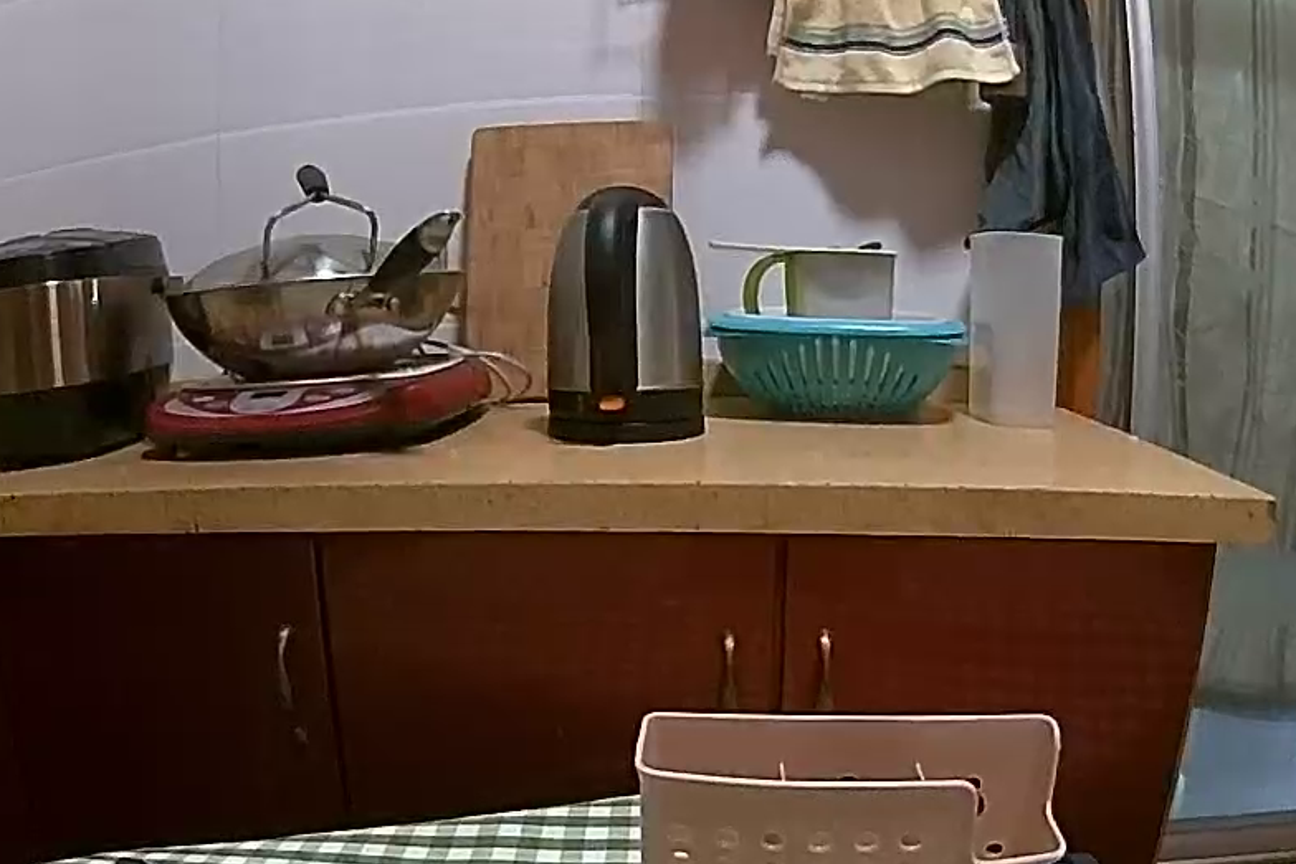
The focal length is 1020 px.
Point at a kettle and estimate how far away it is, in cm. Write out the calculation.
Position in the image: (628, 372)
Opposite edges: (549, 315), (699, 313)
Size in the image = √((699 − 549)² + (315 − 313)²) = 150 px
Physical size ≈ 14.0 cm
Depth = focal length × physical size / size in the image = 1020 × 14.0 / 150 = 95.2 cm
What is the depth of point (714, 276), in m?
1.104
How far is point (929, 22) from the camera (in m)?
1.044
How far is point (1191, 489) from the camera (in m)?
0.733
